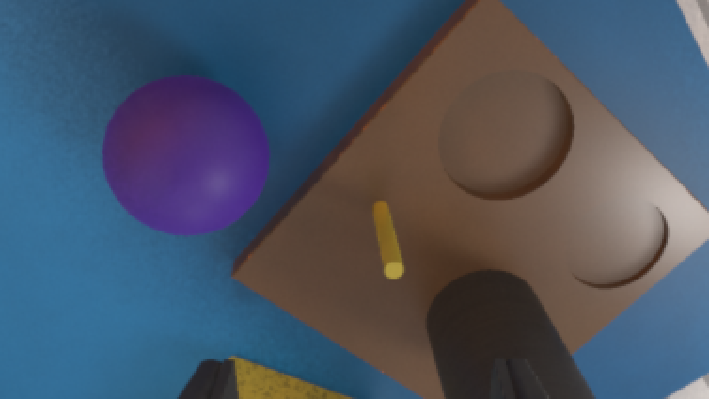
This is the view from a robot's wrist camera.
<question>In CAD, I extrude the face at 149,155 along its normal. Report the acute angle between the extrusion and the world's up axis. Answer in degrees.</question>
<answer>25</answer>
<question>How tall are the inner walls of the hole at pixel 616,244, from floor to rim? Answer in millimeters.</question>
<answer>3</answer>
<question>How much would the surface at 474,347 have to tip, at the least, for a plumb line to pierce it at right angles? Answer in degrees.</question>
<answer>90</answer>
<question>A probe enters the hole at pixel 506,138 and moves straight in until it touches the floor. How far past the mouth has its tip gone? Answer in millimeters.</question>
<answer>6</answer>
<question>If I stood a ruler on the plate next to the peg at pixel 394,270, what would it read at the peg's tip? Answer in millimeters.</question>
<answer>37</answer>
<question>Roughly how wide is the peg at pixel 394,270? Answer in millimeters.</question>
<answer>5</answer>
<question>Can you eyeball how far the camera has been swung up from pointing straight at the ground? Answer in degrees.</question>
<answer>26</answer>
